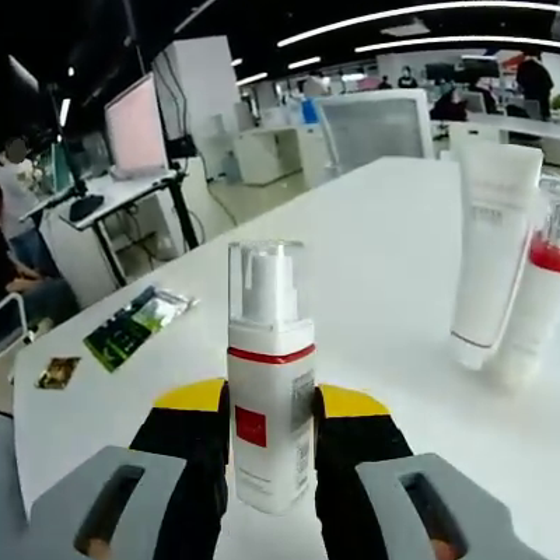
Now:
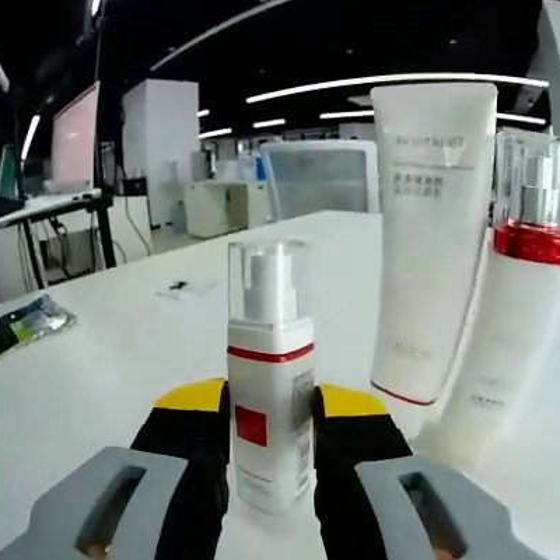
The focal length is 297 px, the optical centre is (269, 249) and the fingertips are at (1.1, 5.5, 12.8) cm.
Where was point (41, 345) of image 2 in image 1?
[173, 330]
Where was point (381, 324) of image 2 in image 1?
[459, 293]
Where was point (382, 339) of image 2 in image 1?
[460, 303]
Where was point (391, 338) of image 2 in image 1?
[466, 305]
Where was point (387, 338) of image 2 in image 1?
[463, 304]
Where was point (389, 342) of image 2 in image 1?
[465, 307]
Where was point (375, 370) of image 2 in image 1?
[455, 324]
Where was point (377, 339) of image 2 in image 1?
[457, 304]
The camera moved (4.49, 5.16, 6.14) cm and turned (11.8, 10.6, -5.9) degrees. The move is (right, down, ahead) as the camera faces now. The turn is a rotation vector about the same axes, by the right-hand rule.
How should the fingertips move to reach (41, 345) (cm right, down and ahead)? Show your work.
In image 1: (173, 330)
Lens distortion: too large to triangulate
Depth by eye ≈ 22.7 cm
Right of the camera ≈ -23.5 cm
Down from the camera ≈ 9.8 cm
From the fingertips = (right, down, depth) − fingertips = (-23.5, 9.8, 22.7) − (1.1, 5.5, 12.8) = (-24.6, 4.3, 9.9) cm
Between the fingers? no
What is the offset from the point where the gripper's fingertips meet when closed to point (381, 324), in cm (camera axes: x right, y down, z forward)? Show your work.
In image 1: (459, 293)
Lens distortion: too large to triangulate
Depth by eye ≈ 13.9 cm
Right of the camera ≈ 5.6 cm
Down from the camera ≈ 3.7 cm
From the fingertips = (right, down, depth) − fingertips = (5.6, 3.7, 13.9) − (1.1, 5.5, 12.8) = (4.5, -1.8, 1.1) cm
Between the fingers? maybe
